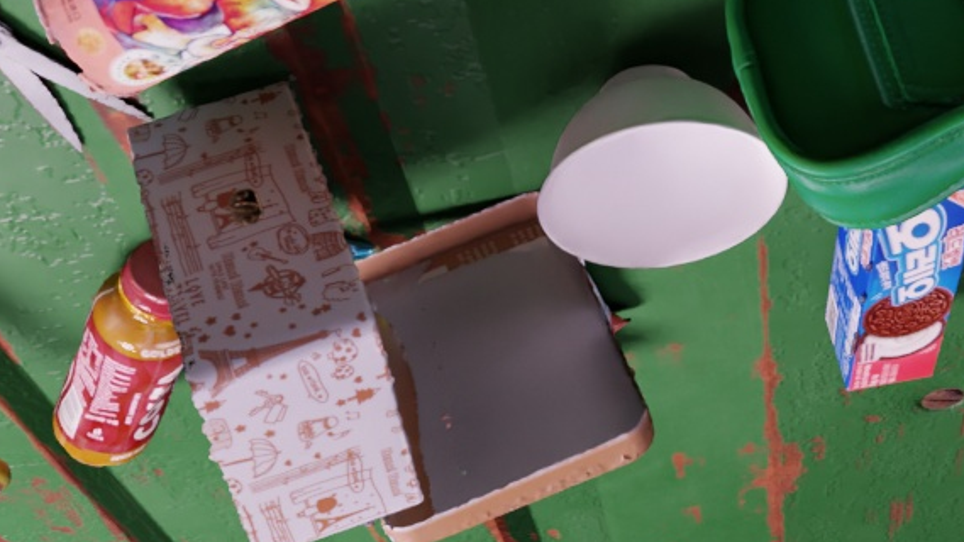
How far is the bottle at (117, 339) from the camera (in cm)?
84.3
